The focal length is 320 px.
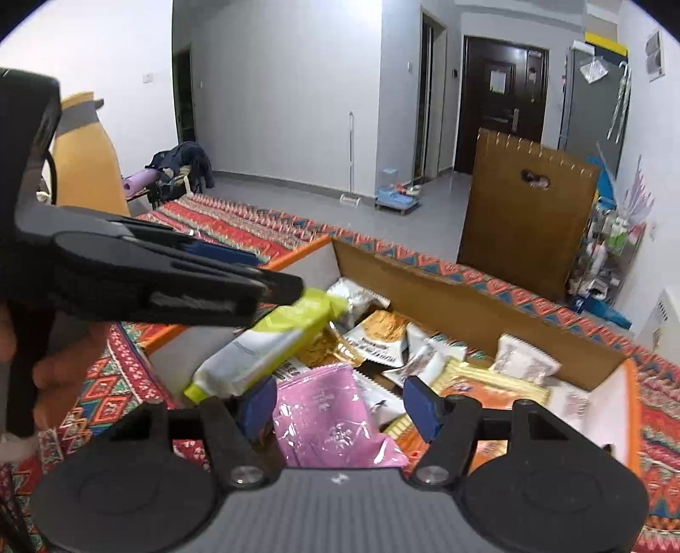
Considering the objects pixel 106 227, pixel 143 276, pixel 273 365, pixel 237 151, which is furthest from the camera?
pixel 237 151

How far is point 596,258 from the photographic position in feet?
4.324

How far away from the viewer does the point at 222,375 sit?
204 millimetres

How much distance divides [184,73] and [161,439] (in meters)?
4.867

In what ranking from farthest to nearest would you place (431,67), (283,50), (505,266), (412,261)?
(431,67) > (283,50) > (505,266) > (412,261)

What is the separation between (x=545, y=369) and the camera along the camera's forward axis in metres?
0.224

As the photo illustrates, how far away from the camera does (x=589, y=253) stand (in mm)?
1391

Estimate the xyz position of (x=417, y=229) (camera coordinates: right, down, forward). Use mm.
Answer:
(585, -600, 2353)

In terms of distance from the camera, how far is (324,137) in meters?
2.597

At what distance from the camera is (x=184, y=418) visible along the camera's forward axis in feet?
0.264

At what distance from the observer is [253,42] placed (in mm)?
2357

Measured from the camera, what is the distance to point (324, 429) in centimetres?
18.4

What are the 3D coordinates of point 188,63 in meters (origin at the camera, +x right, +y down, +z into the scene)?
(-2.103, -3.349, 2.982)

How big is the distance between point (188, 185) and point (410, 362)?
7.451 feet

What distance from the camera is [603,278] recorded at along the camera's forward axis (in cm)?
132.7

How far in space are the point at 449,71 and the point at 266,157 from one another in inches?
101.25

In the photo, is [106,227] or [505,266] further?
[505,266]

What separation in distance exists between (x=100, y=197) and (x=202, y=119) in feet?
13.234

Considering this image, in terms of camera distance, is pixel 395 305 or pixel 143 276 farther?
pixel 395 305

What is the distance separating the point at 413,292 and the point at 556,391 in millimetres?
171

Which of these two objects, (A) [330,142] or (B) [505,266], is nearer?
(B) [505,266]

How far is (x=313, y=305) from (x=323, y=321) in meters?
0.021

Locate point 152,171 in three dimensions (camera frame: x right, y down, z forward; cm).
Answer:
(-133.4, -95.5, 178.4)
